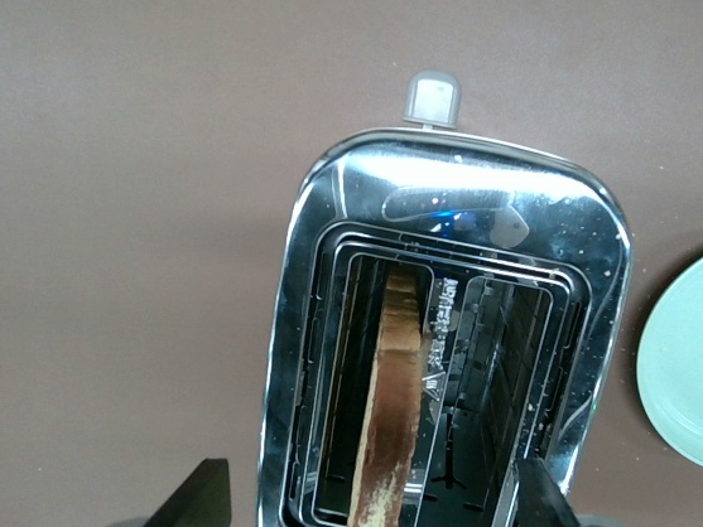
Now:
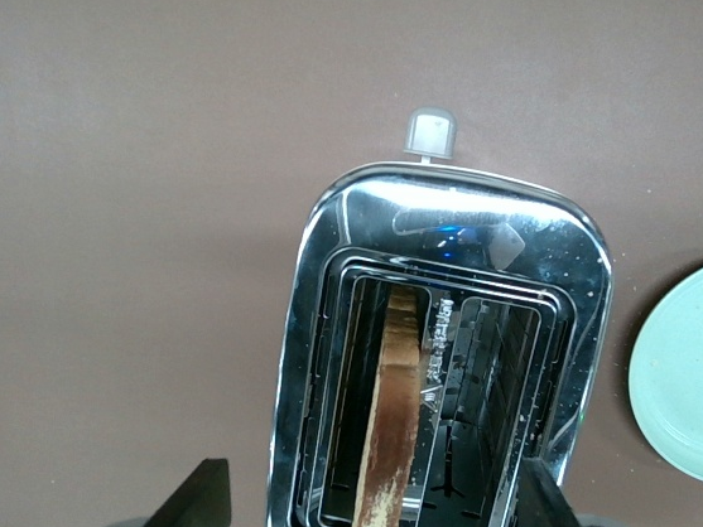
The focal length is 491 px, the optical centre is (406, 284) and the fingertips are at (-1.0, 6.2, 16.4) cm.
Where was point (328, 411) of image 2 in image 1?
[322, 399]
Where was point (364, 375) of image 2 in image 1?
[360, 360]
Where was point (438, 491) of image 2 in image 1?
[439, 482]
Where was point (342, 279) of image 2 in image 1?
[336, 256]
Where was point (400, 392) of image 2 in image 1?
[400, 380]
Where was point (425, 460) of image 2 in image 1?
[426, 452]
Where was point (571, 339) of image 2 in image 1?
[585, 323]
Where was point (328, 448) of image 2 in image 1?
[322, 438]
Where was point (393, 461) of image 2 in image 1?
[392, 455]
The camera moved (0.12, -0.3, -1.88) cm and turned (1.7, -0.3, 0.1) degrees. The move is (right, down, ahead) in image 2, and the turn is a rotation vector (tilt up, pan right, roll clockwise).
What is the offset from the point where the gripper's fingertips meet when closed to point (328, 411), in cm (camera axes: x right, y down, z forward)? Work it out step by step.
Match in image 1: (322, 399)
Lens distortion: small
With the camera's turn undone = (322, 399) rotated by (-1.7, 0.3, -0.1) degrees = (324, 415)
Parallax in x = 324 - 328 = -4 px, too small to triangulate
Depth by eye: about 24.6 cm
Right of the camera = (x - centre x) * depth / focal length = (328 - 406) * 24.6 / 491 = -3.9 cm
Down from the camera = (y - centre y) * depth / focal length = (411 - 284) * 24.6 / 491 = 6.4 cm
Offset = (right, down, depth) - fingertips = (-3.9, 6.4, 24.6) - (-1.0, 6.2, 16.4) = (-2.9, 0.2, 8.2) cm
Is that point where the fingertips would close? no
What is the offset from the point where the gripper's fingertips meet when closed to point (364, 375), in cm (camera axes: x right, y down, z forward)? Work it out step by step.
Match in image 1: (360, 360)
Lens distortion: small
With the camera's turn undone = (360, 360) rotated by (-1.7, 0.3, -0.1) degrees = (363, 375)
Parallax in x = 363 - 364 = -1 px, too small to triangulate
Depth by eye: about 26.3 cm
Right of the camera = (x - centre x) * depth / focal length = (364 - 406) * 26.3 / 491 = -2.2 cm
Down from the camera = (y - centre y) * depth / focal length = (375 - 284) * 26.3 / 491 = 4.9 cm
Offset = (right, down, depth) - fingertips = (-2.2, 4.9, 26.3) - (-1.0, 6.2, 16.4) = (-1.2, -1.3, 9.9) cm
Is that point where the fingertips would close? no
